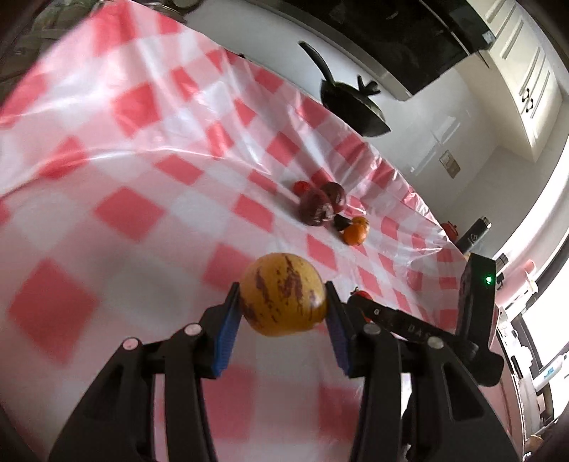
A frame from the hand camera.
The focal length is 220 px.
Seen from the camera, which is farther off, the spot at (x=365, y=279) or the spot at (x=299, y=366)?

the spot at (x=365, y=279)

Could you estimate how far the spot at (x=243, y=206) is from the camera?

~0.275 meters

Distance of the spot at (x=274, y=133) from the lens?

~0.413 meters

The spot at (x=365, y=128) is less than 0.47 meters from camera, true? Answer yes or no.

no

